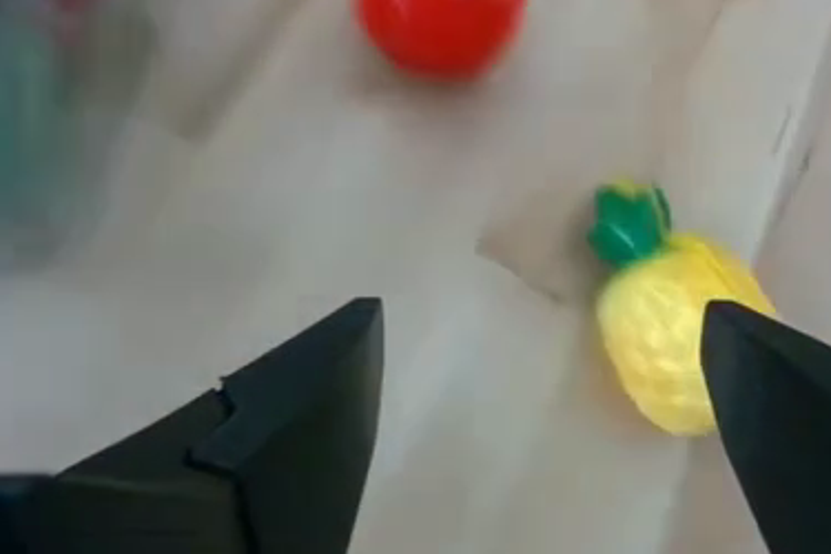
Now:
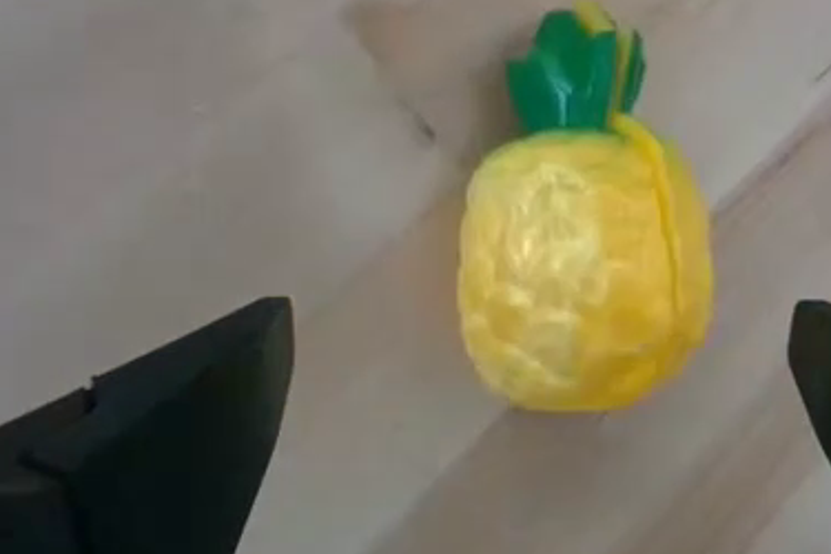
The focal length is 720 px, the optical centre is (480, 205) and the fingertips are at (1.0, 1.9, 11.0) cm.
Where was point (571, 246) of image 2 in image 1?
[682, 321]
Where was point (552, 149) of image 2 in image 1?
[641, 271]
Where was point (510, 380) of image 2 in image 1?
[687, 419]
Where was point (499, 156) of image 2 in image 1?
[608, 289]
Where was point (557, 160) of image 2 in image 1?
[648, 276]
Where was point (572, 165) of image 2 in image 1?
[658, 275]
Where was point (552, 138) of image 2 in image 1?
[636, 265]
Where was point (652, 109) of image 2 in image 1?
[683, 219]
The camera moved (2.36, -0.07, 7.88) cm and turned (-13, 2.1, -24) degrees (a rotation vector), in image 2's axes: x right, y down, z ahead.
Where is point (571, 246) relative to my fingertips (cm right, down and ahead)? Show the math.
Match in image 1: (682, 321)
Lens distortion: small
With the camera's turn undone = (682, 321) rotated by (13, -2.1, 24) degrees = (621, 225)
Parallax in x = 621 - 571 = 50 px
Pixels from centre = 621 - 480 = 141 px
Depth = (focal length * move right - pixels from centre * move ahead) / parallax = (720 * 2.36 - 141 * 7.88) / 50 = (1699.2 - 1111.08) / 50 = 588.12 / 50 = 11.8 cm
Right of the camera = (x - centre x) * depth / focal length = (571 - 480) * 11.8 / 720 = 1.5 cm
Down from the camera = (y - centre y) * depth / focal length = (246 - 205) * 11.8 / 720 = 0.7 cm
Offset = (right, down, depth) - fingertips = (1.5, 0.7, 11.8) - (1.0, 1.9, 11.0) = (0.5, -1.2, 0.8) cm
Between the fingers? maybe
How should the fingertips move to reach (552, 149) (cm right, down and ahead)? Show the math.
Match in image 1: (641, 271)
Lens distortion: small
With the camera's turn undone = (641, 271) rotated by (13, -2.1, 24) degrees = (607, 166)
Parallax in x = 607 - 552 = 55 px
Pixels from centre = 607 - 480 = 127 px
Depth = (focal length * move right - pixels from centre * move ahead) / parallax = (720 * 2.36 - 127 * 7.88) / 55 = (1699.2 - 1000.76) / 55 = 698.44 / 55 = 12.7 cm
Right of the camera = (x - centre x) * depth / focal length = (552 - 480) * 12.7 / 720 = 1.3 cm
Down from the camera = (y - centre y) * depth / focal length = (149 - 205) * 12.7 / 720 = -1.0 cm
Offset = (right, down, depth) - fingertips = (1.3, -1.0, 12.7) - (1.0, 1.9, 11.0) = (0.3, -2.9, 1.7) cm
Between the fingers? no
